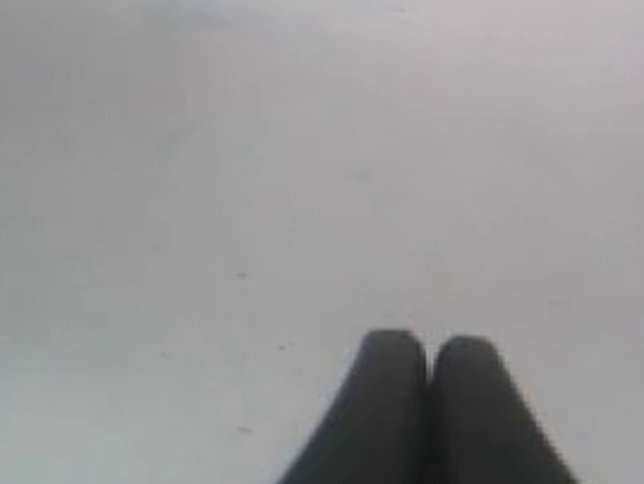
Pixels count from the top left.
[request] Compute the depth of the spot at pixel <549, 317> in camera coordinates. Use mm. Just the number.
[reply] 355
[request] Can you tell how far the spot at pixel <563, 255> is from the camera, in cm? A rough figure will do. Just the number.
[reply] 38
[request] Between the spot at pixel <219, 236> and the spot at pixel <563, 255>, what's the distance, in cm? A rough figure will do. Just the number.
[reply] 11
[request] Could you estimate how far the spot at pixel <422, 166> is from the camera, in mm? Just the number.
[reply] 407
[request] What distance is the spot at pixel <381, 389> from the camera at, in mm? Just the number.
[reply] 105
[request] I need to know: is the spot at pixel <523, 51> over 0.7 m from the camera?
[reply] No
